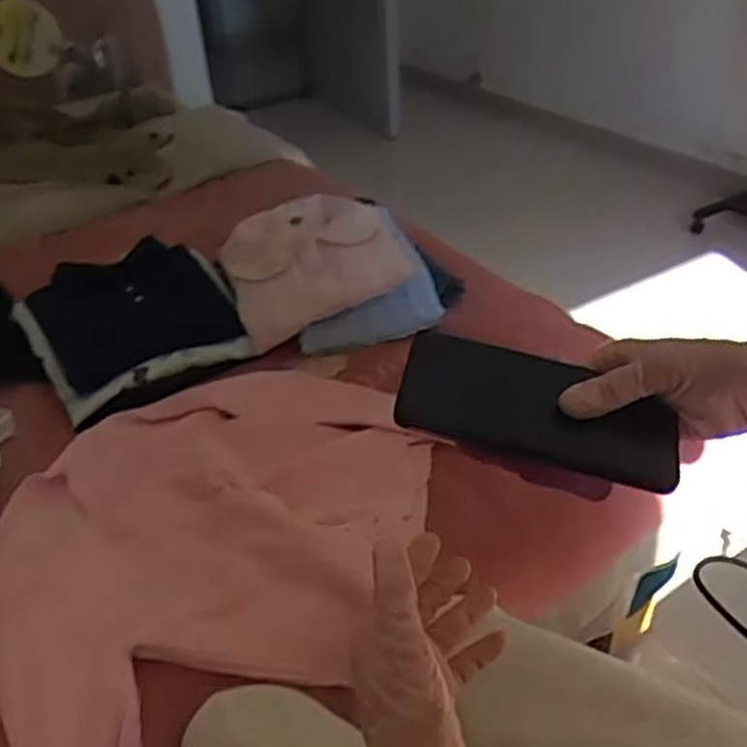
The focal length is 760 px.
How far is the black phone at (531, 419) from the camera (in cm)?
44.4
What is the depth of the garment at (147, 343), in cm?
105.3
